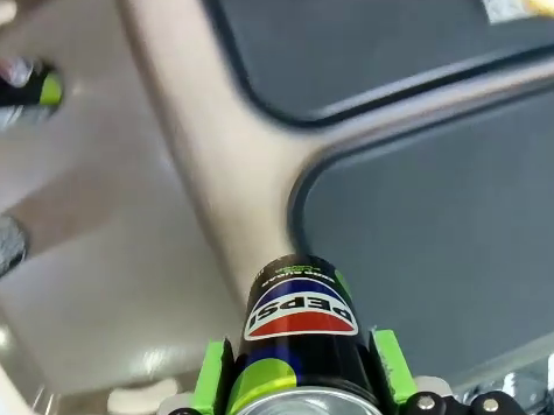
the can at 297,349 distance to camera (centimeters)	12.4
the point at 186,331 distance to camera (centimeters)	35.6
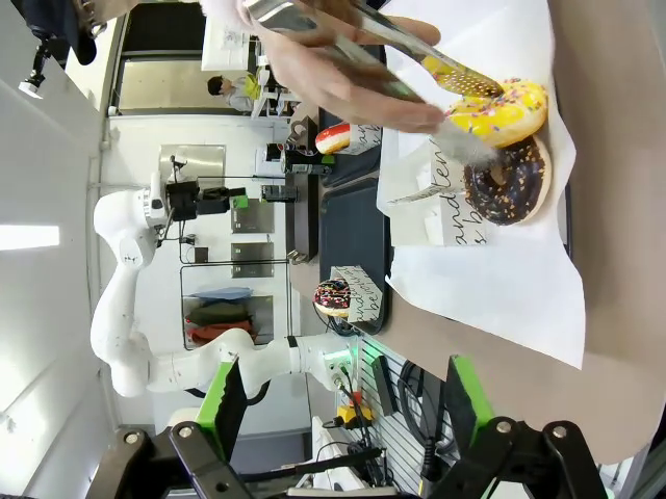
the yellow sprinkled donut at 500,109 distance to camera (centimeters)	24.6
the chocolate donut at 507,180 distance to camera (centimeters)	28.5
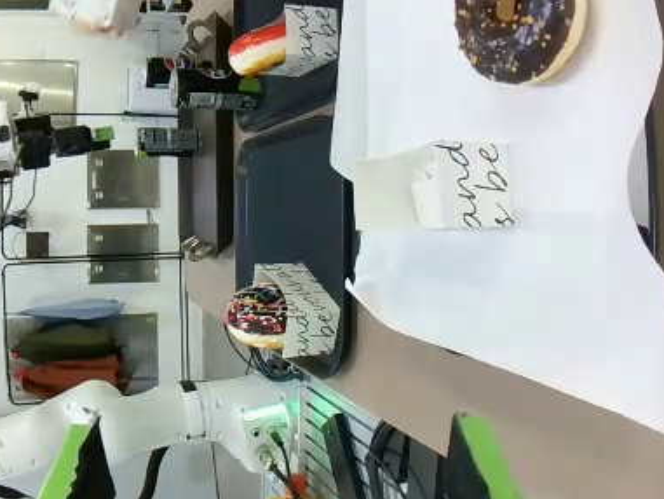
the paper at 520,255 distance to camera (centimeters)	35.6
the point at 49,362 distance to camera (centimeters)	357.7
